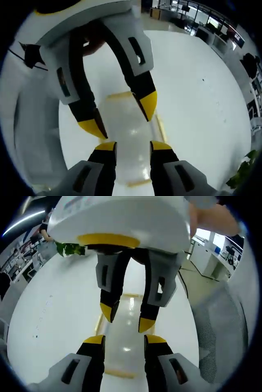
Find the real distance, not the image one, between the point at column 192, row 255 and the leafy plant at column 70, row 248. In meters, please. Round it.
The distance is about 3.12 metres.

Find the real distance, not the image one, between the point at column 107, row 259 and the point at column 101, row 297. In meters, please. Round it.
The distance is about 0.06 metres.

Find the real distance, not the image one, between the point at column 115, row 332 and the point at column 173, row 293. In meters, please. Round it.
The distance is about 0.19 metres.

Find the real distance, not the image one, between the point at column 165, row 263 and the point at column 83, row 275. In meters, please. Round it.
The distance is about 0.42 metres.

